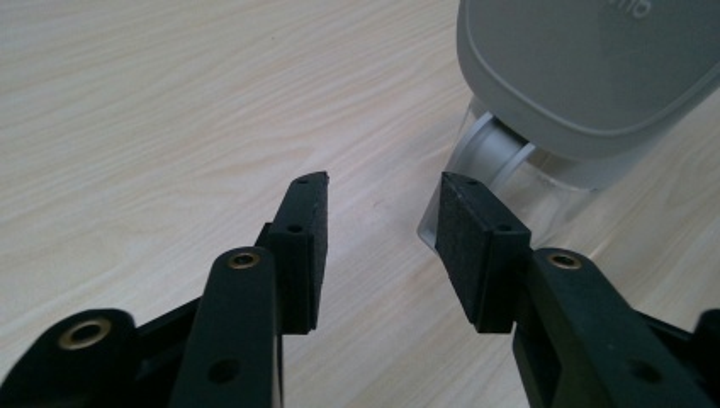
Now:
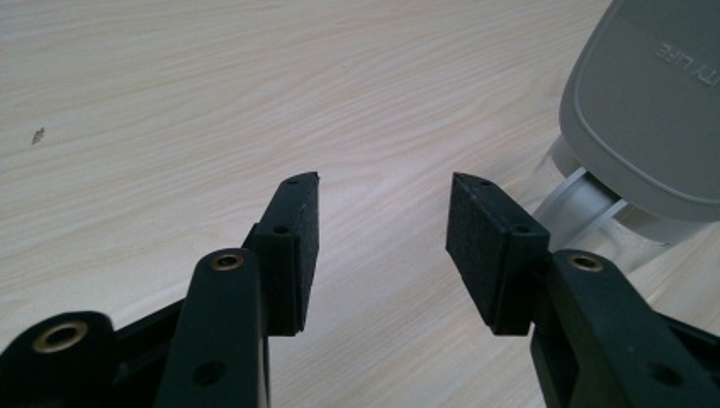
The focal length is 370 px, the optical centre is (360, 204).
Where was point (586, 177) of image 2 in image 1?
[494, 123]
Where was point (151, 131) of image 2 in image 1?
[56, 123]
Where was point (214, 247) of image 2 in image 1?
[125, 240]
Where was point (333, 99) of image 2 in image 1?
[261, 73]
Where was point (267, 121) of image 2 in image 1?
[187, 102]
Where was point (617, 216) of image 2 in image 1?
[535, 164]
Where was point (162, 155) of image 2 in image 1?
[67, 148]
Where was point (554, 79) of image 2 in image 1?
hidden
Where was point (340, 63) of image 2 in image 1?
[269, 35]
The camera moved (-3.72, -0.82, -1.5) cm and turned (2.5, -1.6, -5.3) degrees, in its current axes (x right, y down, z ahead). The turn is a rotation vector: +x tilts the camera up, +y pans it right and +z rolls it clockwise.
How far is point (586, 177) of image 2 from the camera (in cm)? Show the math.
In image 1: (494, 123)
Lens distortion: small
Without the rotation = (494, 123) rotated by (-2.5, 1.6, 5.3) degrees = (511, 152)
Shift in x = 511 - 586 = -75 px
Pixels from centre = 511 - 360 = 151 px
Depth = (focal length * move right - pixels from centre * move ahead) / shift = (370 * (-3.72) - 151 * (-1.5)) / (-75) = (-1376.4 - (-226.5)) / (-75) = -1149.9 / (-75) = 15.3 cm
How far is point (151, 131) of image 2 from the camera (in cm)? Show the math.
In image 1: (56, 123)
Lens distortion: small
Without the rotation = (56, 123) rotated by (-2.5, 1.6, 5.3) degrees = (83, 115)
Shift in x = 83 - 151 = -68 px
Pixels from centre = 83 - 360 = -277 px
Depth = (focal length * move right - pixels from centre * move ahead) / shift = (370 * (-3.72) - (-277) * (-1.5)) / (-68) = (-1376.4 - 415.5) / (-68) = -1791.9 / (-68) = 26.4 cm
